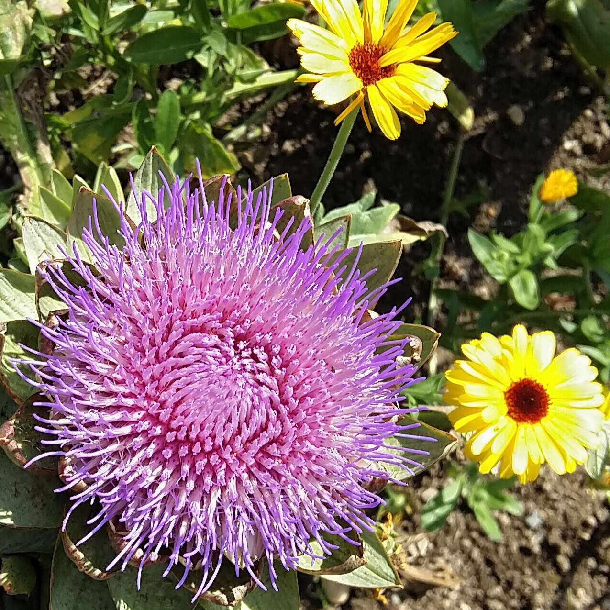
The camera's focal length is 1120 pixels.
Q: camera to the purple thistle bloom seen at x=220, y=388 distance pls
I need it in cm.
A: 43.0cm
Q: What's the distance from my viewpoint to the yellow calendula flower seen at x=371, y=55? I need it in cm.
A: 45.5cm
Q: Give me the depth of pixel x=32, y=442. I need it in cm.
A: 42.4cm
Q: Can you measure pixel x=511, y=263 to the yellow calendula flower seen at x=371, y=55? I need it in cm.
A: 17.7cm
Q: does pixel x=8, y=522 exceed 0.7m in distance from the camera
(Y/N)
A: N
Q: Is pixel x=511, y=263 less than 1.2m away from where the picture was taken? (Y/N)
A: Y
